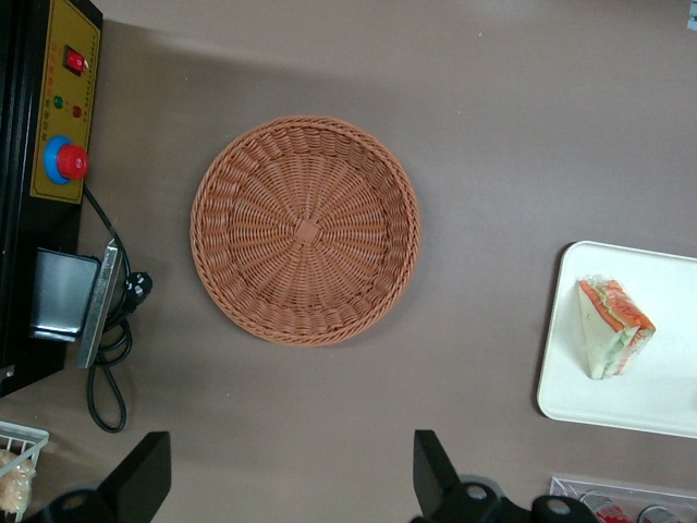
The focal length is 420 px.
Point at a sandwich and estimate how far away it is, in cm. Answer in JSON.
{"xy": [615, 327], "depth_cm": 52.3}
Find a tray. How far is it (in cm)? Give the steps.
Pixel: (653, 409)
Endpoints: (615, 427), (638, 250)
Size in the image = sqrt((638 - 615)^2 + (427 - 250)^2) = 178 px
Real size: about 26.3 cm
Distance from the camera = focal length * real size / size in the image = 420 * 26.3 / 178 = 62.1 cm
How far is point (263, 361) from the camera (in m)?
0.591
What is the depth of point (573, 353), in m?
0.612
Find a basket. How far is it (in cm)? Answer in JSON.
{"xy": [306, 228], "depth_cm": 56.6}
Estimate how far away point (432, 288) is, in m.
0.599
